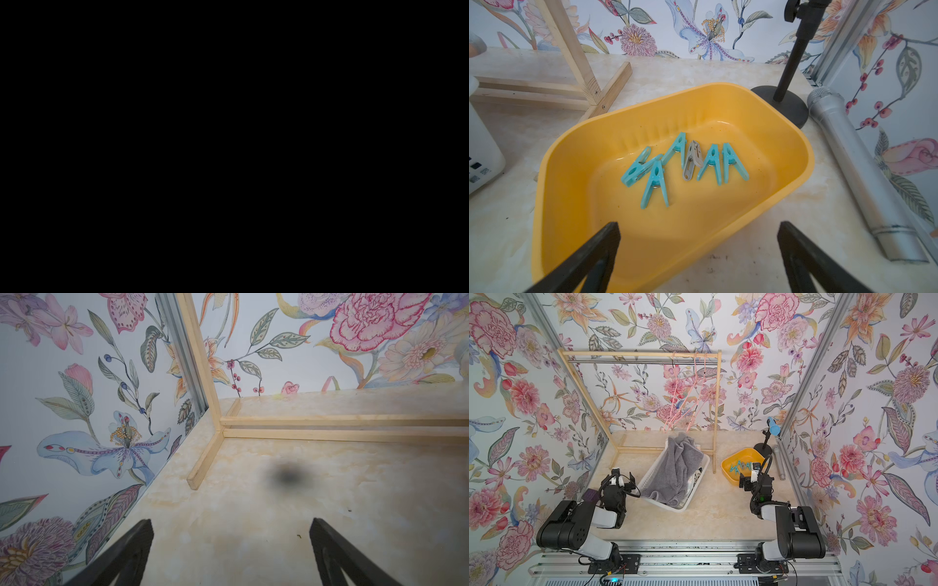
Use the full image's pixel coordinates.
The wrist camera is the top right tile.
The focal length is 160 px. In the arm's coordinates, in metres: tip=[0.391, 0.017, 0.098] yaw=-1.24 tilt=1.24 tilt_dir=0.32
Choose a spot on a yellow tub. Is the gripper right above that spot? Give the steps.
Yellow tub: pixel (761, 121)
Spot straight below the gripper: (698, 242)
Error right in the picture ≈ 0.084 m
Error up in the picture ≈ 0.139 m
Picture right, in the arm's axes = (cos(yaw), sin(yaw)) = (cos(-1.24), sin(-1.24)) = (0.325, -0.946)
Picture up, in the arm's axes = (-sin(yaw), cos(yaw)) = (0.946, 0.325)
Move = error right × picture right + error up × picture up = 0.084 × (0.325, -0.946) + 0.139 × (0.946, 0.325) = (0.159, -0.034) m
Goal = tip + move = (0.391, 0.017) + (0.159, -0.034) = (0.550, -0.017) m
Length of the move = √(0.159² + (-0.034)²) = 0.163 m
Lined up (within 0.02 m)? 0.163 ≥ 0.02, so no
